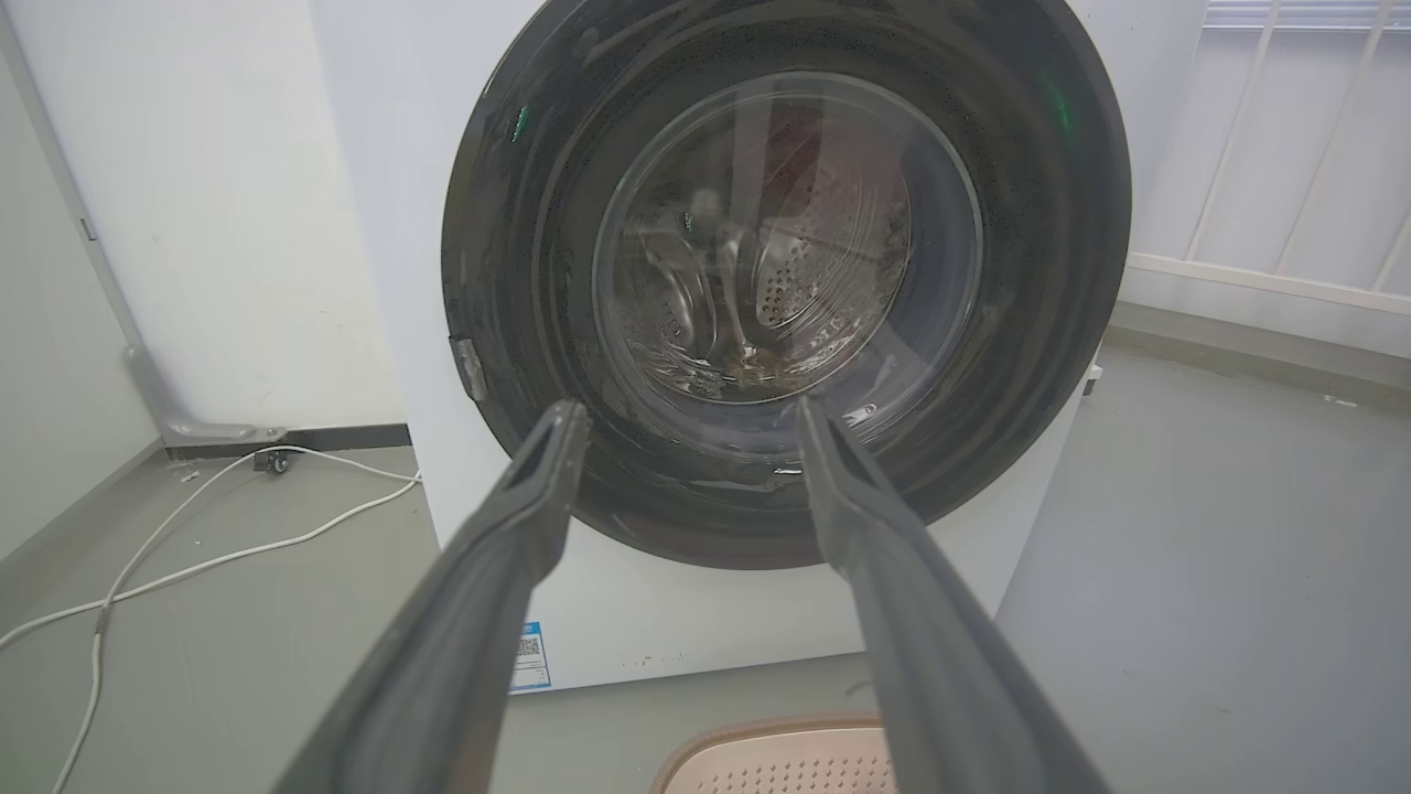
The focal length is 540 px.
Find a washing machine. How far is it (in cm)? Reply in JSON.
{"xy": [728, 205], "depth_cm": 42.7}
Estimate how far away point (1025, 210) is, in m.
0.391
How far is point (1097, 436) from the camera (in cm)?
111.4
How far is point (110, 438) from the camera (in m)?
0.884
